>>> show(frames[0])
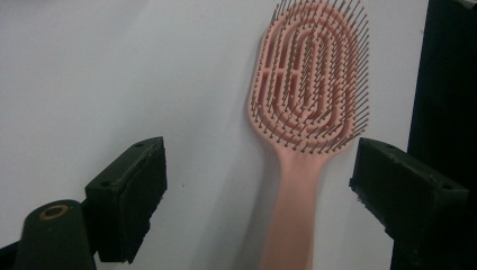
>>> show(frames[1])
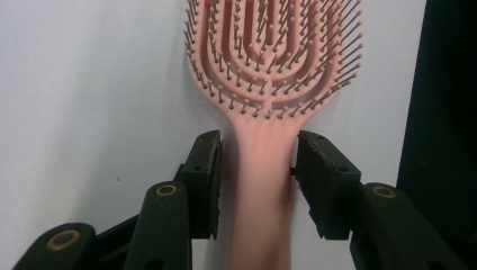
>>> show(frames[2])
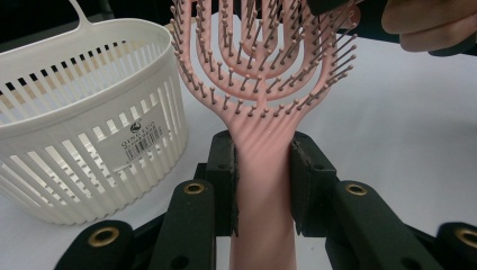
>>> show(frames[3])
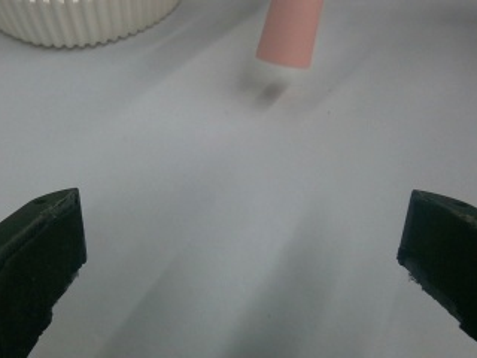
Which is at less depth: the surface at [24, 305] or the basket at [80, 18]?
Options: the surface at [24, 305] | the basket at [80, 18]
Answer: the surface at [24, 305]
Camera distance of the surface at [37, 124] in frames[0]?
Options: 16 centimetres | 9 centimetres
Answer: 16 centimetres
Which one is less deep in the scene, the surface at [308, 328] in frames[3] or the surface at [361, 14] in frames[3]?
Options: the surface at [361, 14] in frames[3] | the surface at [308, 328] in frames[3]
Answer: the surface at [308, 328] in frames[3]
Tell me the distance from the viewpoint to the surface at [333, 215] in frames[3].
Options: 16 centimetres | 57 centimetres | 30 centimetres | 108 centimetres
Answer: 16 centimetres
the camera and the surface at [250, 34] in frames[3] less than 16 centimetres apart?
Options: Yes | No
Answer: No
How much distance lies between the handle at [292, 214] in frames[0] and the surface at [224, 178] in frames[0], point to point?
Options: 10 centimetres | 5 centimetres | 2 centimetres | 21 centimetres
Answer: 5 centimetres
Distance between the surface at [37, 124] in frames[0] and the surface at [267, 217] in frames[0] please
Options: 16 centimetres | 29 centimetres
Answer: 16 centimetres
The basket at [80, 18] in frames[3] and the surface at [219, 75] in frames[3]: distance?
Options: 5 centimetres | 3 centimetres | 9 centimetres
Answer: 9 centimetres
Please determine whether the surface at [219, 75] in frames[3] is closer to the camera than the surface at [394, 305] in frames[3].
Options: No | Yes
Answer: No
